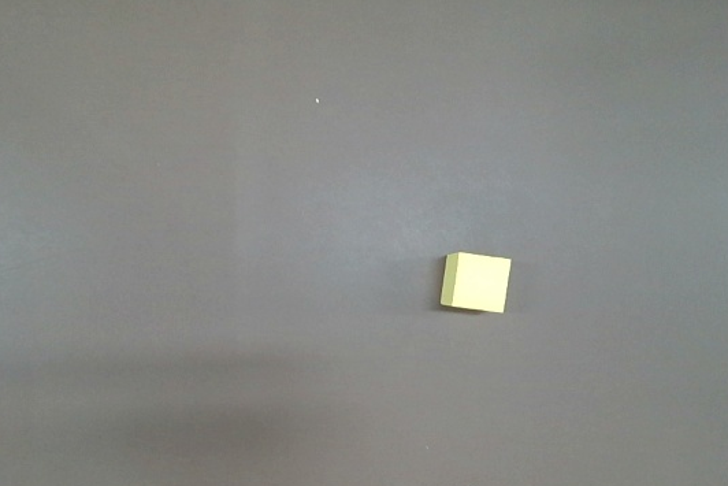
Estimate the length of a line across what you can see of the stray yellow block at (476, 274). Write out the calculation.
Real span ~ 6.0 cm
Edges: (471, 308), (479, 255)
Span in the image = sqrt((479 - 471)**2 + (308 - 255)**2) = 54 px
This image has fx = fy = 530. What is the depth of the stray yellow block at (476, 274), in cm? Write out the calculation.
Distance = focal length * real span / span in the image = 530 * 6.0 / 54 = 58.9 cm
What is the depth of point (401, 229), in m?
0.650
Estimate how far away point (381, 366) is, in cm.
66.2
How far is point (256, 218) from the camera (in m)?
0.646
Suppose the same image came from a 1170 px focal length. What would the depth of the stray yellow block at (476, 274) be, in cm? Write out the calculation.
Distance = focal length * real span / span in the image = 1170 * 6.0 / 54 = 130.0 cm
